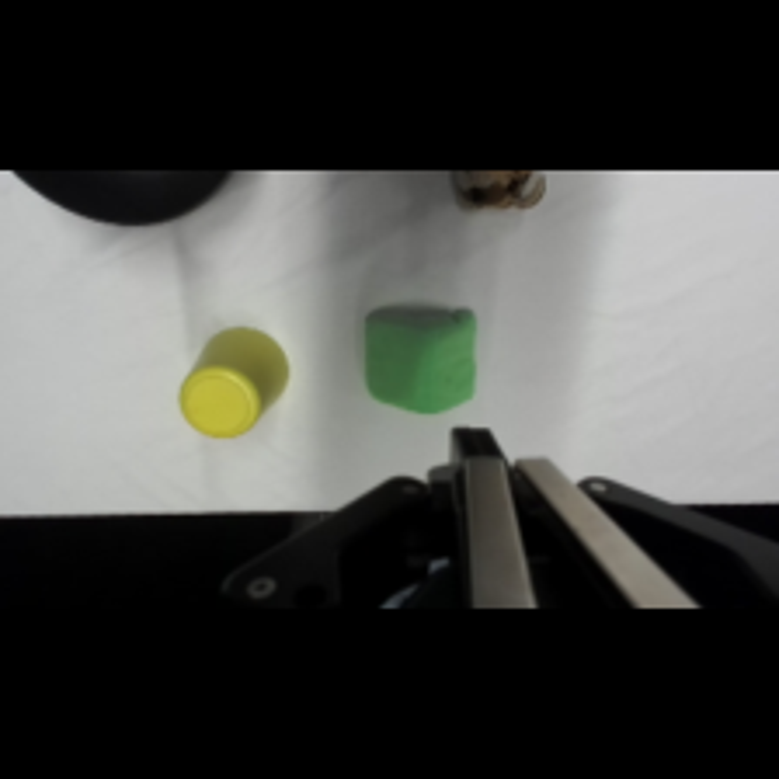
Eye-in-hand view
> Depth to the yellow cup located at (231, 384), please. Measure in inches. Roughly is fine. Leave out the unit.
12
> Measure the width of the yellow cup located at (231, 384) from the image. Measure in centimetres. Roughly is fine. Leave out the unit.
10
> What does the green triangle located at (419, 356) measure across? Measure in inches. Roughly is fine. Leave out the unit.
4
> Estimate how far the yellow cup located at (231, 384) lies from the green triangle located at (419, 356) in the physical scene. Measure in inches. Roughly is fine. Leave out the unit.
6
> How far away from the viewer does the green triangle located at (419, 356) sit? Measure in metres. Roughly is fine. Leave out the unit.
0.35
